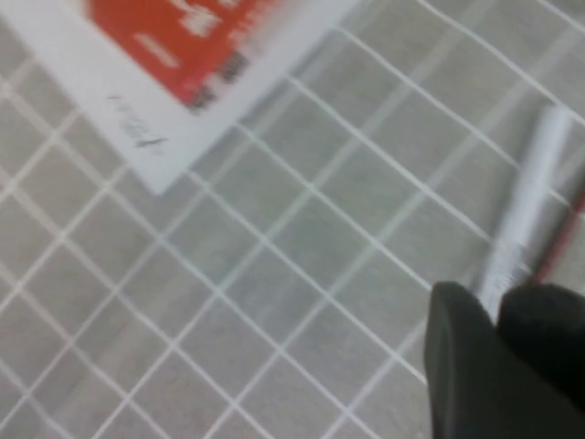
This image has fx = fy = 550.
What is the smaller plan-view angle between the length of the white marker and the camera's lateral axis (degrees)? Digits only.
69
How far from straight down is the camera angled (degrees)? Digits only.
12
